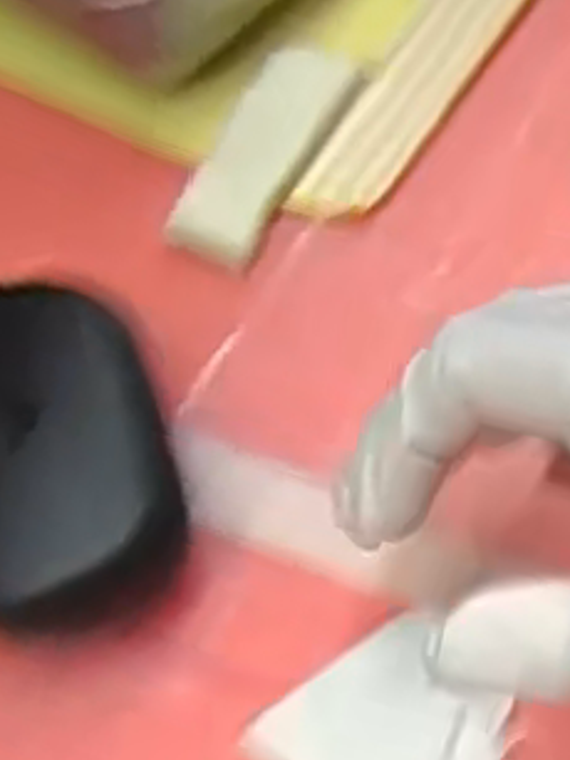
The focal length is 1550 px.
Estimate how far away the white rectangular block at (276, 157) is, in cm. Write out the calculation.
Opposite edges: (326, 51), (199, 254)
True size ≈ 6.3 cm
Size in the image = √((326 − 199)² + (254 − 51)²) = 239 px
Distance = focal length × true size ÷ size in the image = 1550 × 6.3 ÷ 239 = 40.9 cm
